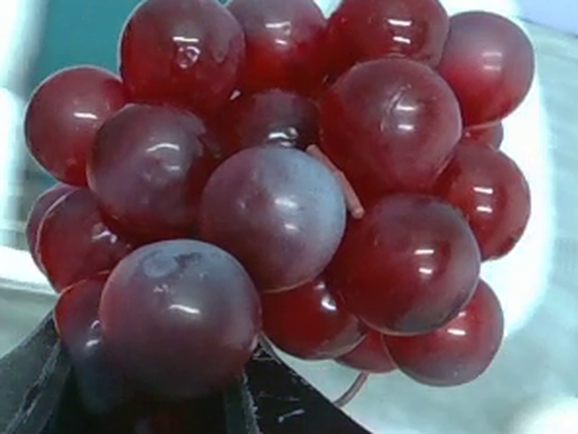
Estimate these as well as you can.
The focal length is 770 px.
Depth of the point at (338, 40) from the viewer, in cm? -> 13.6
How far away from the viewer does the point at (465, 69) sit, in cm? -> 13.5
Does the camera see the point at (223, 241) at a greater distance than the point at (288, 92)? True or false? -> False
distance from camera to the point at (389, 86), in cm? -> 11.9
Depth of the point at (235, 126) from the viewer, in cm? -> 12.8
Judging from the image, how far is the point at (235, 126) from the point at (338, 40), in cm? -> 2.5
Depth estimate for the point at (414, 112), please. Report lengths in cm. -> 11.8
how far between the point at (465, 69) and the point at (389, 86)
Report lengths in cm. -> 2.2
